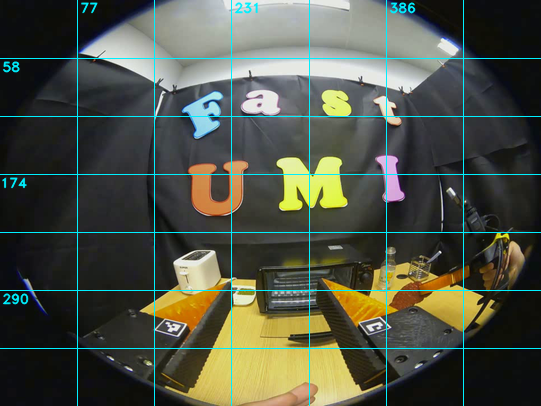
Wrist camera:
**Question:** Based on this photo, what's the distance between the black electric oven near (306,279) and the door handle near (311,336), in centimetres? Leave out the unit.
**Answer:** 31

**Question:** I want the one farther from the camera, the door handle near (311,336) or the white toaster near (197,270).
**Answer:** white toaster

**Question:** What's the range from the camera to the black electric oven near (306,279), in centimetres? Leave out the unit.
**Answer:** 60

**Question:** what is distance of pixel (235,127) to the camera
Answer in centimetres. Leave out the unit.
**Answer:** 88

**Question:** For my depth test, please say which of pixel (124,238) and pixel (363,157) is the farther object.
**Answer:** pixel (363,157)

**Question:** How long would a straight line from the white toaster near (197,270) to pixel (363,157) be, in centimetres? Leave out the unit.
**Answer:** 95

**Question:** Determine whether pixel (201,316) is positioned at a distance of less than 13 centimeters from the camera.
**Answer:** Yes.

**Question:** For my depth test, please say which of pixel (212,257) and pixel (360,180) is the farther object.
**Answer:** pixel (360,180)

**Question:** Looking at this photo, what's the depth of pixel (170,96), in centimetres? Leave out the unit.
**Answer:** 85

